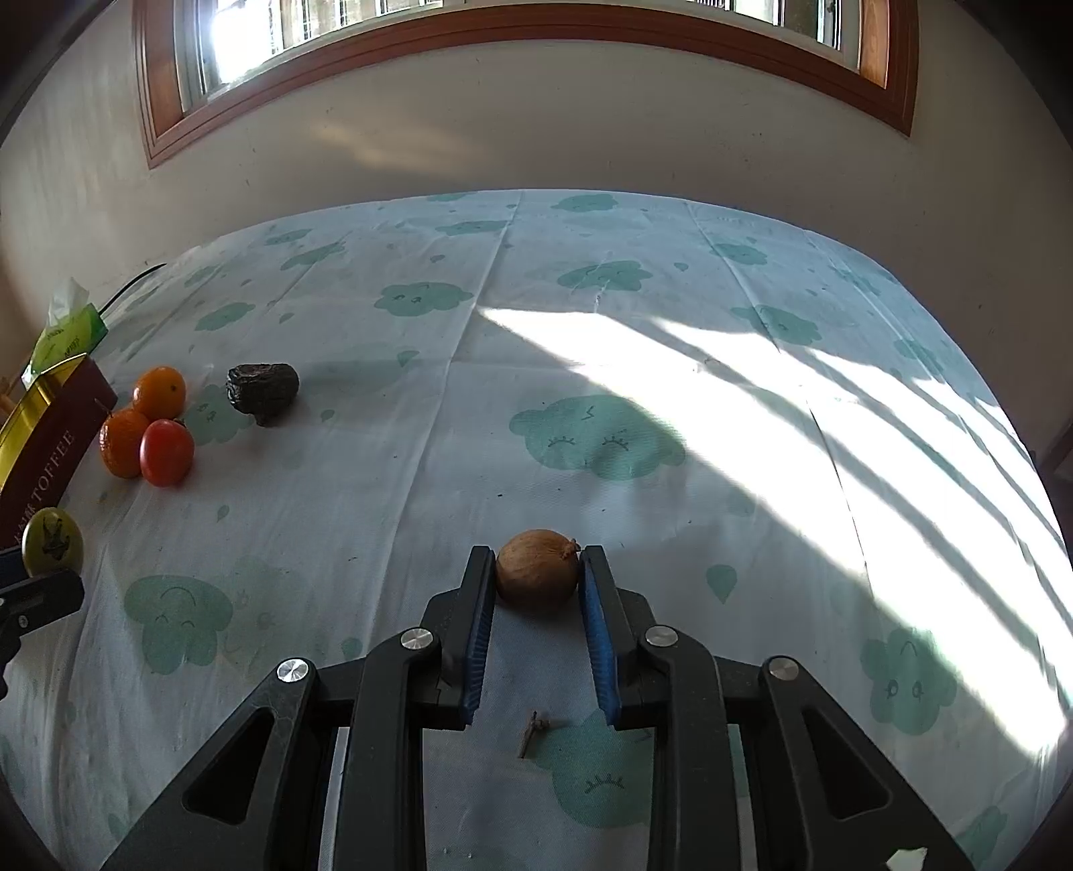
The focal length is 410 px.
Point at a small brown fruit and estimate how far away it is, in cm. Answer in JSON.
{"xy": [538, 570], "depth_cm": 10.7}
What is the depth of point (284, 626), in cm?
11.3
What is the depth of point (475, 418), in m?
0.172
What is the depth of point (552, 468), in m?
0.154
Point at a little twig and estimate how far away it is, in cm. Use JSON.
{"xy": [534, 725], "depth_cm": 9.7}
